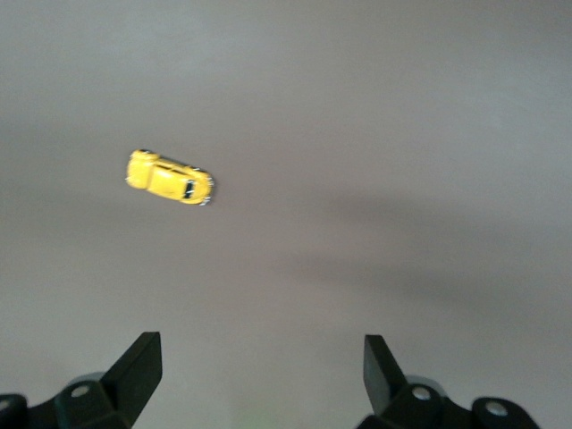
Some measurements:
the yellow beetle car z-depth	0.425 metres.
